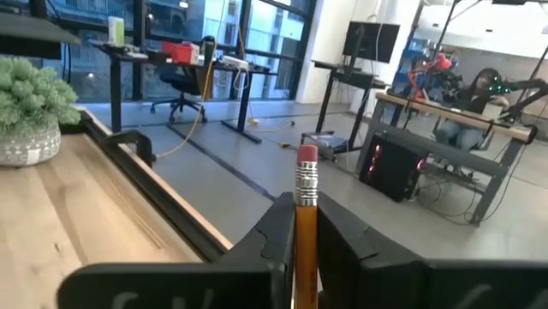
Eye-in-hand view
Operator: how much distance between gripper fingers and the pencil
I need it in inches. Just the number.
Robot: 0.9
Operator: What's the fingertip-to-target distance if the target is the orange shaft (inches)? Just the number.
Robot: 0.7
